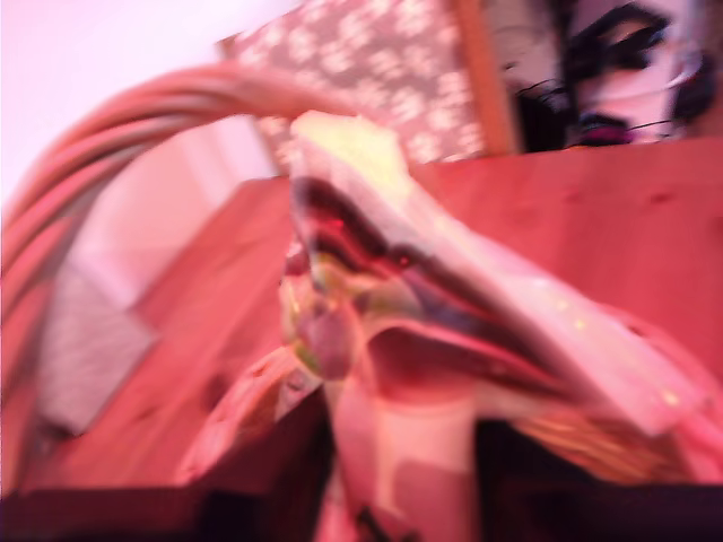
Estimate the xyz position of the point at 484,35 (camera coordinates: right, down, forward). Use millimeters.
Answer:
(100, -210, 447)

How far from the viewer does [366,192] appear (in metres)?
0.107

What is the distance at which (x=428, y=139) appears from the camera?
54.2 centimetres

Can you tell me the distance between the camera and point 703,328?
0.966 feet

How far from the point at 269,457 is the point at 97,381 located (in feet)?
1.529

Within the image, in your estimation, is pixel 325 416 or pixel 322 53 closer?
pixel 325 416

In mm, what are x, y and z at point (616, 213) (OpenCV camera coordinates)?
(184, -47, 384)

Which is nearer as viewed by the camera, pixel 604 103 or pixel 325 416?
pixel 325 416

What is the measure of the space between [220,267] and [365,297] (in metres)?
0.510

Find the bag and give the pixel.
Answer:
(453, 339)

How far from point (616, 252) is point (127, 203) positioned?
526 mm

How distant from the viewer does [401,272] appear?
0.102 metres

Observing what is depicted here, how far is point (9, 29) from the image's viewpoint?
493 mm

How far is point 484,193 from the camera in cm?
46.9

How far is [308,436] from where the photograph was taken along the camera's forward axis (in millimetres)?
97

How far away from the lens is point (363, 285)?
102mm

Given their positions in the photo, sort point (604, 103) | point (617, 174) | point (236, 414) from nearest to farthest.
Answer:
point (236, 414), point (617, 174), point (604, 103)

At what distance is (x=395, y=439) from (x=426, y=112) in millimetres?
484
